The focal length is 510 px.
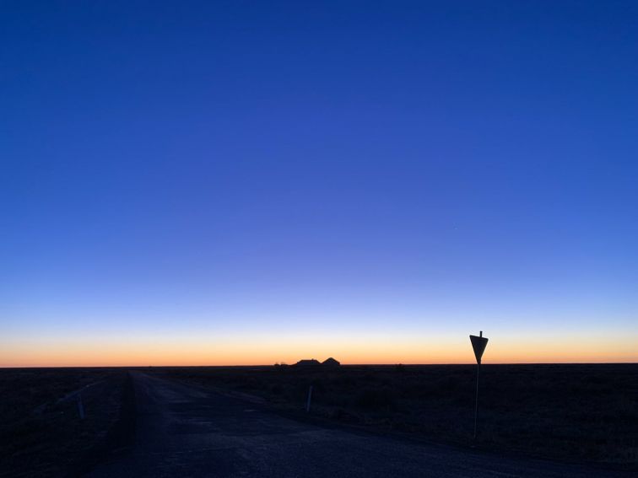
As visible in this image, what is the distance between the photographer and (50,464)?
1241 centimetres

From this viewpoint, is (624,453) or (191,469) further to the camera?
(624,453)

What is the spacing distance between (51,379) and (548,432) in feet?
247

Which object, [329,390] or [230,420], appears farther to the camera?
[329,390]

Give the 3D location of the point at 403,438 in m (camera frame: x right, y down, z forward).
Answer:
(2.47, 5.83, 14.90)

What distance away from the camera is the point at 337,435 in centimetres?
1533

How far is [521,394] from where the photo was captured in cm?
3653

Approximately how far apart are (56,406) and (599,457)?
29728 millimetres

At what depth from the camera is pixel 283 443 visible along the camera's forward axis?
13.6m

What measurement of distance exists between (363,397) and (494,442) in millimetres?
16982

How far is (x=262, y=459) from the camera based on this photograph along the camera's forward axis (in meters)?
11.1

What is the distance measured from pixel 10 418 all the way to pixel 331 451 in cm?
2130

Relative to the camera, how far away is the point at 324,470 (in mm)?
9805

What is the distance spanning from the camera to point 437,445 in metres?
13.6

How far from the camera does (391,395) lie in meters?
32.8

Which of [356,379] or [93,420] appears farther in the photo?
[356,379]

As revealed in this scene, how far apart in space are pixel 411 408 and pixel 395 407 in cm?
194

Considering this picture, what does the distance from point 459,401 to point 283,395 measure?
13.0 meters

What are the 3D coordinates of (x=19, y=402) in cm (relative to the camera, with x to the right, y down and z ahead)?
(-2094, 1146, 3578)

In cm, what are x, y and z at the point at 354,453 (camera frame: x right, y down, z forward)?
(81, 496, 1179)

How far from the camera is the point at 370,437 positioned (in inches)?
594

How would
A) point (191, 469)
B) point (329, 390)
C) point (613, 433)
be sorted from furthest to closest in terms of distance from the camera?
point (329, 390) → point (613, 433) → point (191, 469)

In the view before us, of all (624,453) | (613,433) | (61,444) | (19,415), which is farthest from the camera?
(19,415)
